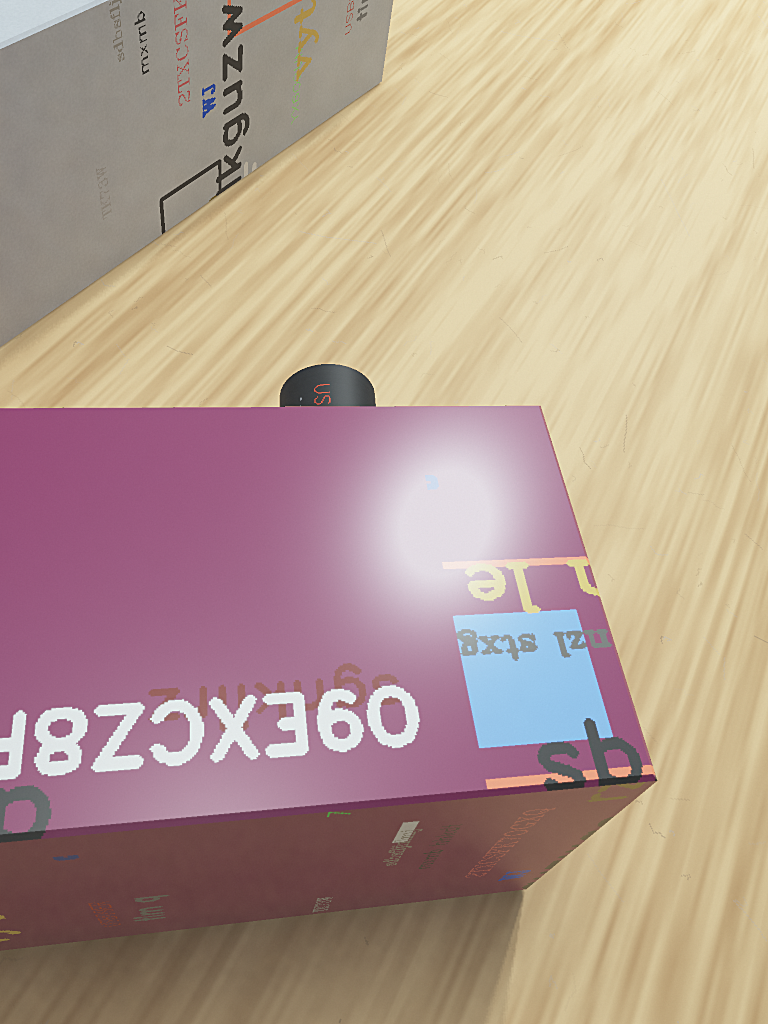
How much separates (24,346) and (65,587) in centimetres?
14.6

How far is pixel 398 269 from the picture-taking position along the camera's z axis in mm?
294

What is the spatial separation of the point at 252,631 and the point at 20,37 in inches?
6.27

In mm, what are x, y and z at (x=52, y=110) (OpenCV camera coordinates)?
(-84, -101, 220)

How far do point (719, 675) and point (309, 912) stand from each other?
0.383 ft

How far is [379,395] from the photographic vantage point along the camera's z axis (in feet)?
0.850

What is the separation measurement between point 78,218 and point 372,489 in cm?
15.3

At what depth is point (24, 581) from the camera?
12.9 centimetres

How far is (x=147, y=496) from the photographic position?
14.1 centimetres

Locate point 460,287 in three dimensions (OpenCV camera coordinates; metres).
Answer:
(0.026, -0.076, 0.293)

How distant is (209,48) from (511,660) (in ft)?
0.707

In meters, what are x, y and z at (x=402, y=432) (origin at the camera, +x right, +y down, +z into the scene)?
(0.003, -0.014, 0.157)

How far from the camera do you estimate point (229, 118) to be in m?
0.285

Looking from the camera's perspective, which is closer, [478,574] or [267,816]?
[267,816]

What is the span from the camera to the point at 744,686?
21.9 centimetres

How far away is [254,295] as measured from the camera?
0.277 meters

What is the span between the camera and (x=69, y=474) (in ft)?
0.464

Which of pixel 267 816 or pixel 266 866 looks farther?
pixel 266 866

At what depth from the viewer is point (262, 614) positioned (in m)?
0.132

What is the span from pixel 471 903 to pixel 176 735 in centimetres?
9.2
